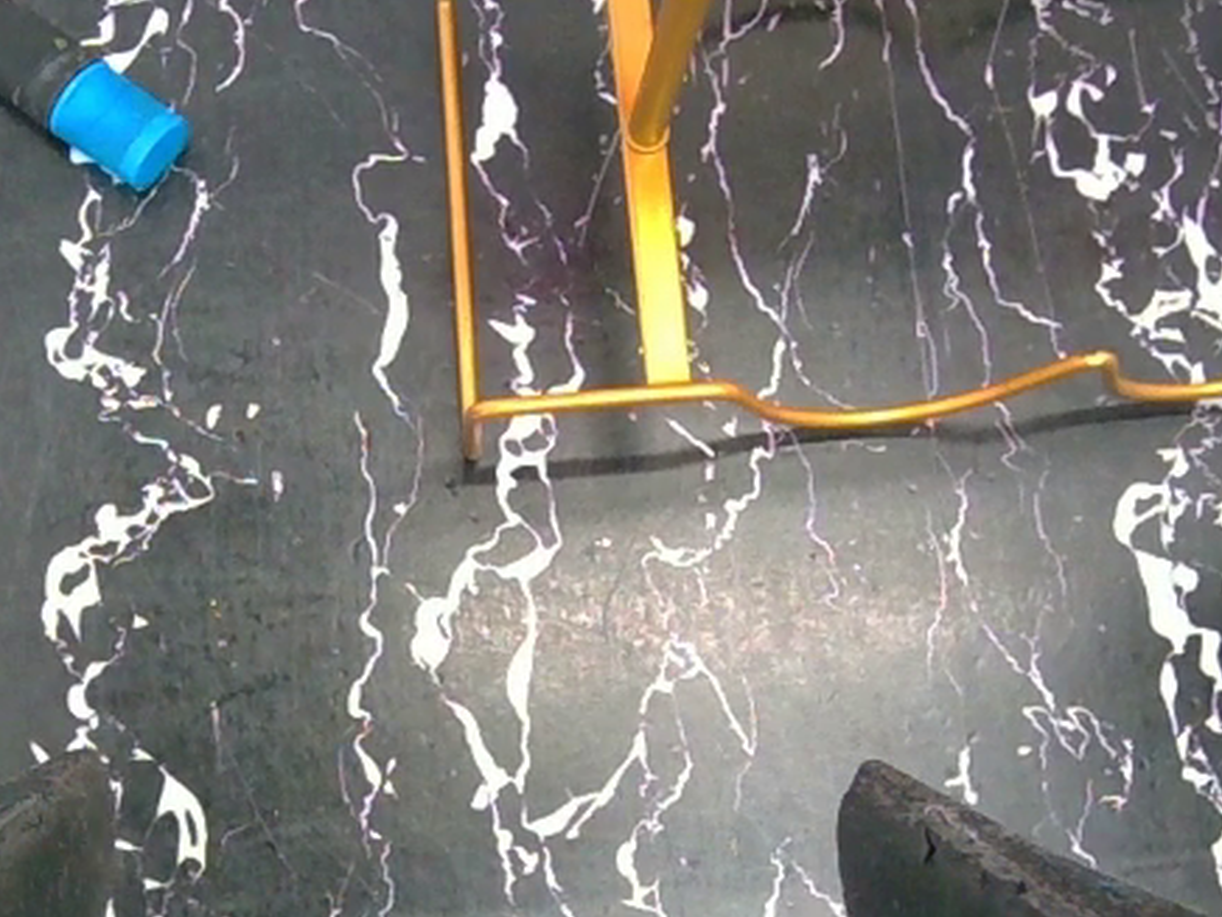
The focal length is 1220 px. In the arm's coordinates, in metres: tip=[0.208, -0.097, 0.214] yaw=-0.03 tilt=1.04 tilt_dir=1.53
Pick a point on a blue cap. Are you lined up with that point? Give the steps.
Blue cap: at (130, 133)
Going straight down, the gripper lands at: (457, 820)
Offset right in the image ≈ -0.099 m
Offset up in the image ≈ 0.199 m
Image right, in the arm's axes = (cos(yaw), sin(yaw)) = (cos(-0.03), sin(-0.03)) = (1.000, -0.030)
Image up, in the arm's axes = (-sin(yaw), cos(yaw)) = (0.030, 1.000)
Move = offset right * image right + offset up * image up = -0.099 * (1.000, -0.030) + 0.199 * (0.030, 1.000) = (-0.093, 0.202) m
New position = tip + move = (0.208, -0.097) + (-0.093, 0.202) = (0.115, 0.105) m
Length of the move = sqrt((-0.093)^2 + 0.202^2) = 0.222 m
Lined up (within 0.02 m)? 0.222 >= 0.02, so no
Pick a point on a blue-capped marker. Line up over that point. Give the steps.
Blue-capped marker: at (21, 57)
Going straight down, the gripper lands at: (457, 820)
Offset right in the image ≈ -0.133 m
Offset up in the image ≈ 0.225 m
Image right, in the arm's axes = (cos(yaw), sin(yaw)) = (cos(-0.03), sin(-0.03)) = (1.000, -0.030)
Image up, in the arm's axes = (-sin(yaw), cos(yaw)) = (0.030, 1.000)
Move = offset right * image right + offset up * image up = -0.133 * (1.000, -0.030) + 0.225 * (0.030, 1.000) = (-0.126, 0.229) m
New position = tip + move = (0.208, -0.097) + (-0.126, 0.229) = (0.082, 0.132) m
Length of the move = sqrt((-0.126)^2 + 0.229^2) = 0.261 m
Lined up before moving (within 0.02 m)? 0.261 >= 0.02, so no
